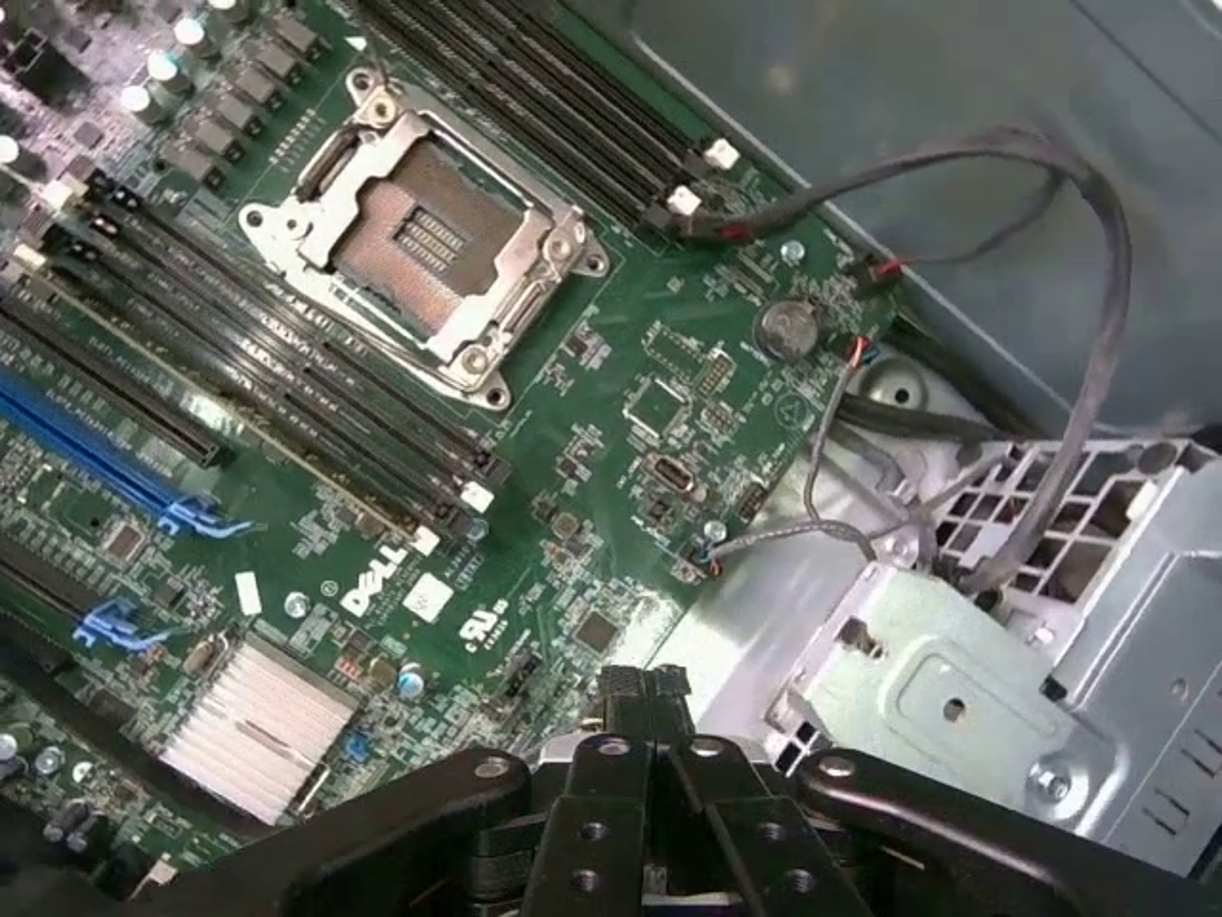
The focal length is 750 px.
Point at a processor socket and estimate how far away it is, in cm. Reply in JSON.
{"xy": [409, 230], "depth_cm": 24.5}
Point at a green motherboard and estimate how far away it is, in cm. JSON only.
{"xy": [652, 428], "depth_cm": 26.0}
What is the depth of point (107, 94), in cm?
23.2
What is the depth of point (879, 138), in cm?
21.7
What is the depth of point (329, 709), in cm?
23.6
